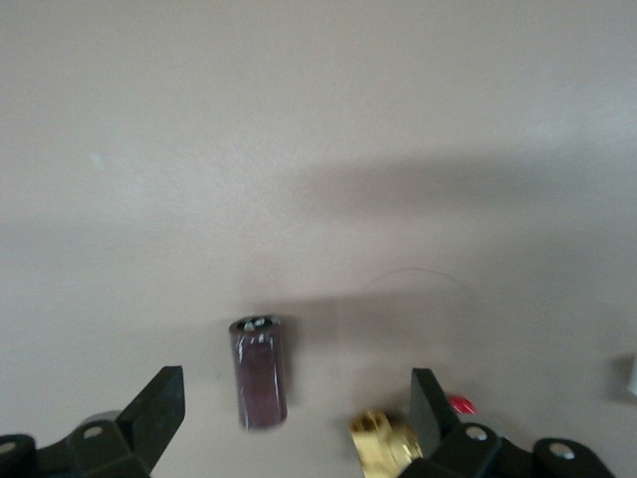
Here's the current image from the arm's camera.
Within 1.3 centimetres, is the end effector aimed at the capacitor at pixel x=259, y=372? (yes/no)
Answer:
No.
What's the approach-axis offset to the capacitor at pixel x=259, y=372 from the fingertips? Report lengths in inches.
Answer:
2.2 inches.
